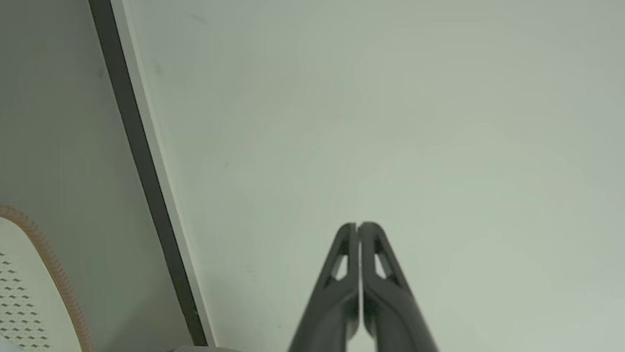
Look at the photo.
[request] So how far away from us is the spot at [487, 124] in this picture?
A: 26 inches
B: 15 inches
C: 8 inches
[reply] A: 26 inches
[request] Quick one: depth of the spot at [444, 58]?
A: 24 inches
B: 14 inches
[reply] A: 24 inches
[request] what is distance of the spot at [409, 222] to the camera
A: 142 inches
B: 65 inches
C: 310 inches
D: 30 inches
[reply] D: 30 inches
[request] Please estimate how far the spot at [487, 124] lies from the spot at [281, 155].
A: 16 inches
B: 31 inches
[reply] A: 16 inches
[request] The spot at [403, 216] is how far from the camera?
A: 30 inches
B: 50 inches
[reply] A: 30 inches
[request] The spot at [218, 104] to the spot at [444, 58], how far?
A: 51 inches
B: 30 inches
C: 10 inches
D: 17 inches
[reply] D: 17 inches
